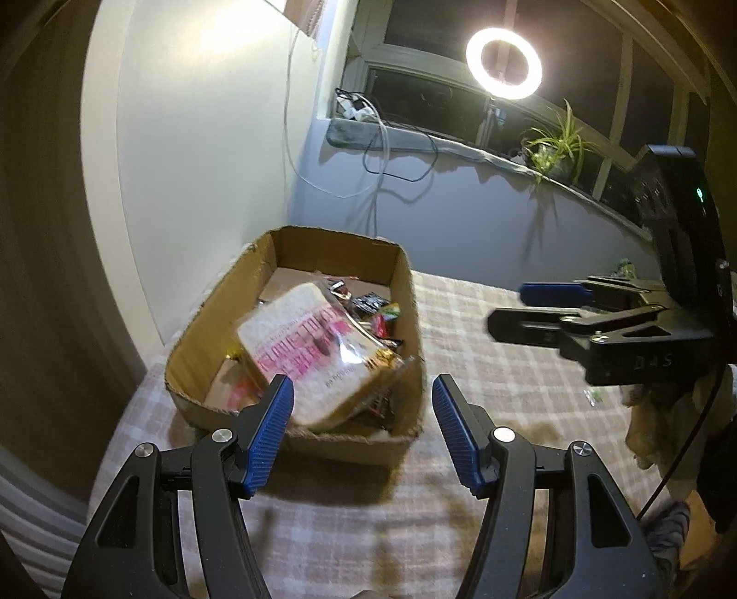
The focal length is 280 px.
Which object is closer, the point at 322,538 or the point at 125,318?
the point at 322,538

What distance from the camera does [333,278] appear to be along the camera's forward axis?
1.219 feet

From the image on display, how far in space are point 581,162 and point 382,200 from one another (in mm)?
647

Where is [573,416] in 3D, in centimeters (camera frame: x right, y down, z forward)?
(24.1, 12.5, 24.4)

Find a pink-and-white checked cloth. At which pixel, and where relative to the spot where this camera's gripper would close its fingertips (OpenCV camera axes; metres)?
(506,392), offset (0.151, 0.055, 0.135)

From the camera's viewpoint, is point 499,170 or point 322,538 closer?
point 322,538

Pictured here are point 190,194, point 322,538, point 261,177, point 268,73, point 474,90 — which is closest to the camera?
point 322,538

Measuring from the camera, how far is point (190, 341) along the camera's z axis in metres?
0.183

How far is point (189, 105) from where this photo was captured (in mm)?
184

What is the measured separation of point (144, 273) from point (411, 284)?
10.06 inches

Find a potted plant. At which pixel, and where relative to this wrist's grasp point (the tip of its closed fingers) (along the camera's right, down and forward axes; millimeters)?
(554,148), offset (565, -506, 474)

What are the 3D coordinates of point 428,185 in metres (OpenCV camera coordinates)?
(0.177, -0.332, 0.712)

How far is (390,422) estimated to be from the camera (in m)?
0.213

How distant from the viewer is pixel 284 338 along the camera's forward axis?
199mm

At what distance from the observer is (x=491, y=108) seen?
0.682 meters

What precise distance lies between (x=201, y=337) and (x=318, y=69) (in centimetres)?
69.7

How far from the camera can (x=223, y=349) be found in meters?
0.233

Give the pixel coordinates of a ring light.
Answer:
(503,64)

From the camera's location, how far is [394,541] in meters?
0.142

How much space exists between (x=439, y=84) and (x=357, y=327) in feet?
4.876
